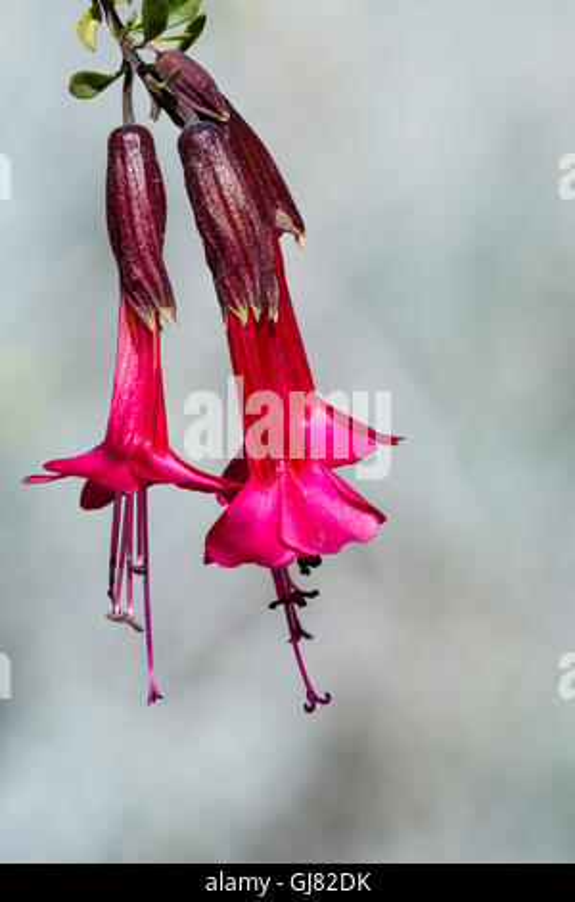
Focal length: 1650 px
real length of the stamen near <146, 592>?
Approximately 3.1 cm
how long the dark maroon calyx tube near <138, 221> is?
Approximately 2.9 cm
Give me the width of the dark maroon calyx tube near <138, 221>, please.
Approximately 0.8 cm
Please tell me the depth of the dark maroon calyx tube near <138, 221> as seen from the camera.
Approximately 23.6 cm
